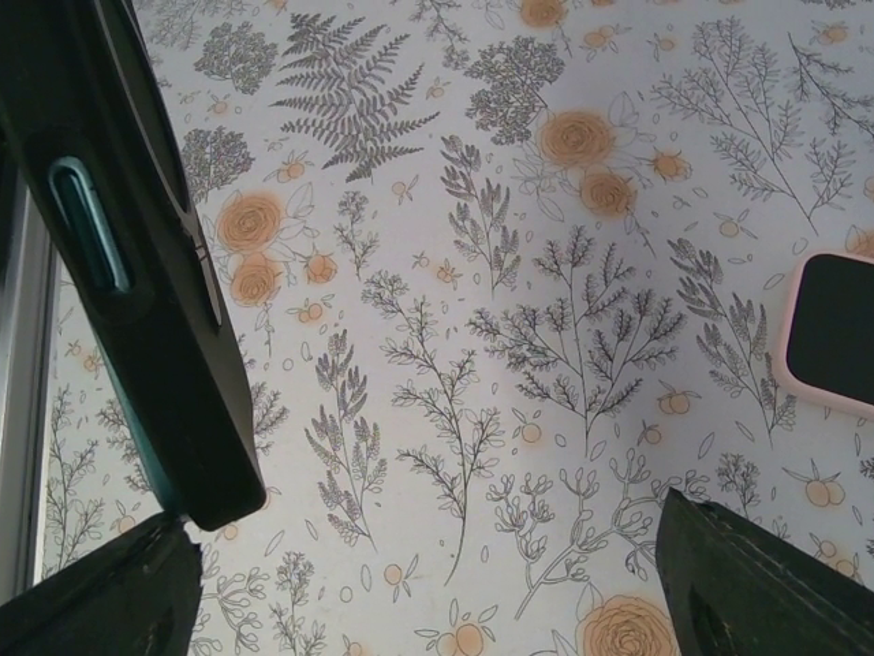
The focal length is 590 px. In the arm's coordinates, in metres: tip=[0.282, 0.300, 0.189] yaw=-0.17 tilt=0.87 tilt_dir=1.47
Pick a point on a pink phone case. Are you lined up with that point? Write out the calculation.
Pink phone case: pixel (781, 368)
Where the gripper would land, going straight down: (476, 579)
Gap right in the image ≈ 0.138 m
Gap up in the image ≈ 0.087 m
Image right, in the arm's axes = (cos(yaw), sin(yaw)) = (cos(-0.17), sin(-0.17)) = (0.986, -0.169)
Image up, in the arm's axes = (-sin(yaw), cos(yaw)) = (0.169, 0.986)
Move = gap right × image right + gap up × image up = 0.138 × (0.986, -0.169) + 0.087 × (0.169, 0.986) = (0.151, 0.062) m
New position = tip + move = (0.282, 0.300) + (0.151, 0.062) = (0.433, 0.362) m
Length of the move = √(0.151² + 0.062²) = 0.163 m
Lined up (within 0.02 m)? 0.163 ≥ 0.02, so no
